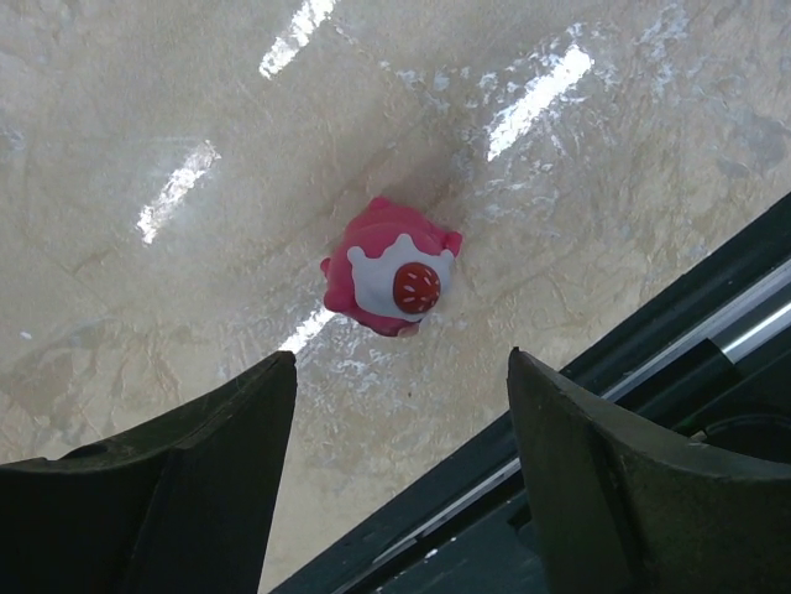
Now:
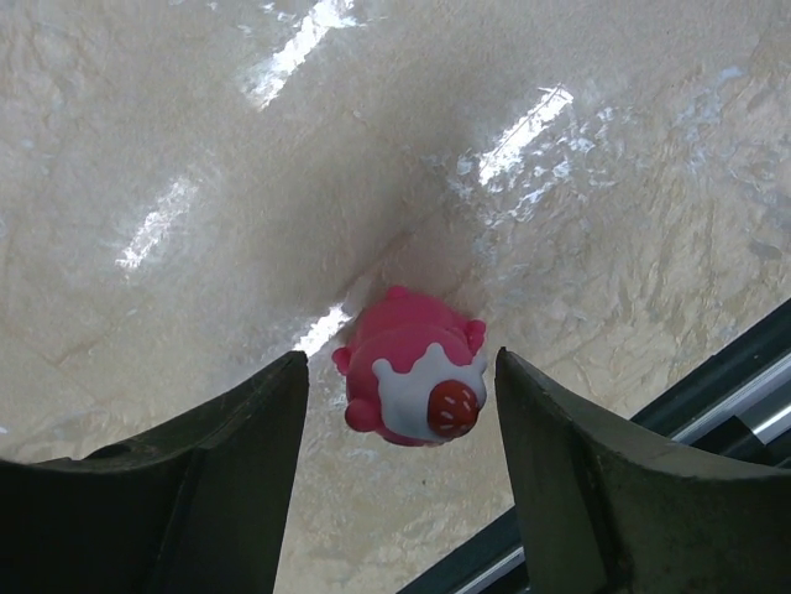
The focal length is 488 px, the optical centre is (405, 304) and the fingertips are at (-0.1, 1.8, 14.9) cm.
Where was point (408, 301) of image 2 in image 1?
[388, 208]
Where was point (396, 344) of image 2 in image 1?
[370, 235]
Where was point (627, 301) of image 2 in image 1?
[598, 218]
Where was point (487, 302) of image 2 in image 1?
[465, 217]
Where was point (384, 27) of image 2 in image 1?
out of view
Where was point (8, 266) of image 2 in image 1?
[27, 178]
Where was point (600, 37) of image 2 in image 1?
out of view
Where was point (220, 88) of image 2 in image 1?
[213, 5]
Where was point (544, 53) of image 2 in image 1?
out of view
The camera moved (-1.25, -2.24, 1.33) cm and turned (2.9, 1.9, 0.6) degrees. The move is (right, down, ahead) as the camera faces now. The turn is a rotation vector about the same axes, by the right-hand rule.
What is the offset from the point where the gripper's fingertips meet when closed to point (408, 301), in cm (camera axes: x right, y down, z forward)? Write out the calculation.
In image 1: (388, 208)
Lens distortion: small
Corrected for the turn = (388, 208) rotated by (-2.9, -1.9, -0.6) degrees = (371, 234)
Shift in y = 234 - 301 = -67 px
Pixels from centre = 234 - 304 = -70 px
Depth = (focal length * move down - pixels from centre * move ahead) / shift = (488 * (-2.24) - (-70) * 1.33) / (-67) = (-1093.12 - (-93.1)) / (-67) = -1000.02 / (-67) = 14.9 cm
Right of the camera = (x - centre x) * depth / focal length = (408 - 405) * 14.9 / 488 = 0.1 cm
Down from the camera = (y - centre y) * depth / focal length = (301 - 304) * 14.9 / 488 = -0.1 cm
Offset = (right, down, depth) - fingertips = (0.1, -0.1, 14.9) - (-0.1, 1.8, 14.9) = (0.2, -1.9, 0.0) cm
Between the fingers? maybe
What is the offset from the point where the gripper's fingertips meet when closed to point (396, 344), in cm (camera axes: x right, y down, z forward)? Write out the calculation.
In image 1: (370, 235)
Lens distortion: small
Corrected for the turn = (370, 235) rotated by (-2.9, -1.9, -0.6) degrees = (353, 260)
Shift in y = 260 - 344 = -84 px
Pixels from centre = 260 - 304 = -44 px
Depth = (focal length * move down - pixels from centre * move ahead) / shift = (488 * (-2.24) - (-44) * 1.33) / (-84) = (-1093.12 - (-58.52)) / (-84) = -1034.6 / (-84) = 12.3 cm
Right of the camera = (x - centre x) * depth / focal length = (396 - 405) * 12.3 / 488 = -0.2 cm
Down from the camera = (y - centre y) * depth / focal length = (344 - 304) * 12.3 / 488 = 1.0 cm
Offset = (right, down, depth) - fingertips = (-0.2, 1.0, 12.3) - (-0.1, 1.8, 14.9) = (-0.1, -0.8, -2.6) cm
Between the fingers? no
